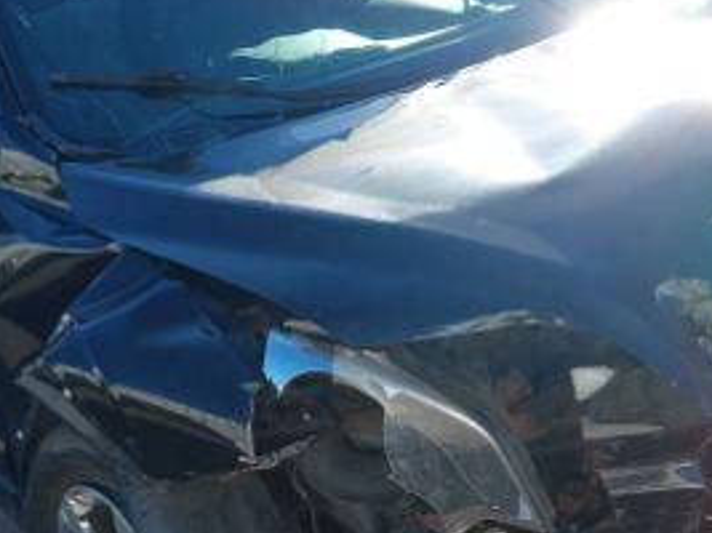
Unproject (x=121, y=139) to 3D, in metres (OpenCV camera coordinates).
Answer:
(-0.48, -0.26, 2.67)

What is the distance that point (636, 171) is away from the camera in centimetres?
216

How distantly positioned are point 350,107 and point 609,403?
39.0 inches

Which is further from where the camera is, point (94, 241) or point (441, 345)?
point (94, 241)

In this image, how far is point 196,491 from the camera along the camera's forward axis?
2348mm

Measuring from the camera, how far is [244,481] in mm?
2368

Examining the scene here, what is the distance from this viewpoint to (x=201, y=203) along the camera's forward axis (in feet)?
7.53

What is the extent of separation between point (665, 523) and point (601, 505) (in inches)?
3.9

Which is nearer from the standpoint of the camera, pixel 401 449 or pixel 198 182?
pixel 401 449

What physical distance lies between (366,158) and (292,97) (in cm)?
51

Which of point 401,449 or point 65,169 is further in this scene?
point 65,169

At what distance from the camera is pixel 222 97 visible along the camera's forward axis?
9.17 feet

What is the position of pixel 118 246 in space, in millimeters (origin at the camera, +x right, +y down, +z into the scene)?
(-433, -36, 2400)

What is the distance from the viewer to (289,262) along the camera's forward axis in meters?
2.13

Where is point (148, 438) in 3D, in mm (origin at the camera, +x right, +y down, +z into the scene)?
(-355, 294, 2240)

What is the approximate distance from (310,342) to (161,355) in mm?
293

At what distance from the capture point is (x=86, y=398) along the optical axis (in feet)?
7.70

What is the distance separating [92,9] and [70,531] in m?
1.15

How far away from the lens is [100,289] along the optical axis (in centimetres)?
241

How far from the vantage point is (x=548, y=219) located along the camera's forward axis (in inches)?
80.4

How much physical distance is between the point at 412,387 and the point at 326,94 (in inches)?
39.2
